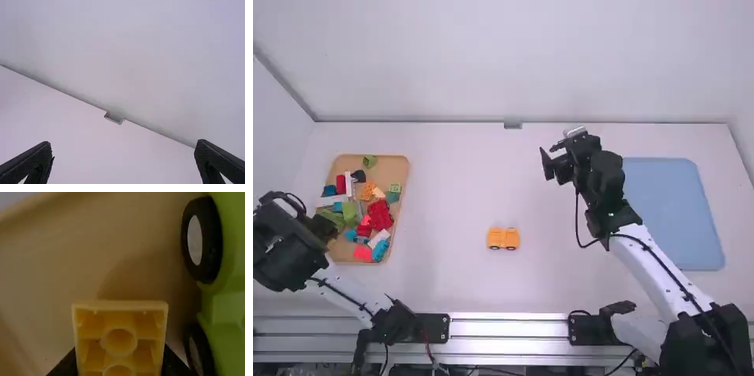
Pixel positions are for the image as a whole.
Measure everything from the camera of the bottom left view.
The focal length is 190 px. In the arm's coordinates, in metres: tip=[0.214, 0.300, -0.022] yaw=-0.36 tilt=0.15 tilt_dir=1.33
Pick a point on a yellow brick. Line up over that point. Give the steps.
Yellow brick: pixel (119, 352)
Going straight down, the gripper lands at: (119, 352)
Offset right in the image ≈ 0.001 m
Offset up in the image ≈ 0.017 m
Image right, in the arm's axes = (cos(yaw), sin(yaw)) = (cos(-0.36), sin(-0.36)) = (0.936, -0.352)
Image up, in the arm's axes = (-sin(yaw), cos(yaw)) = (0.352, 0.936)
Move = offset right · image right + offset up · image up = 0.001 · (0.936, -0.352) + 0.017 · (0.352, 0.936) = (0.007, 0.016) m
Goal = tip + move = (0.214, 0.300) + (0.007, 0.016) = (0.221, 0.316) m
Length of the move = √(0.007² + 0.016²) = 0.017 m
Lined up before moving (within 0.02 m)? 0.017 < 0.02, so yes
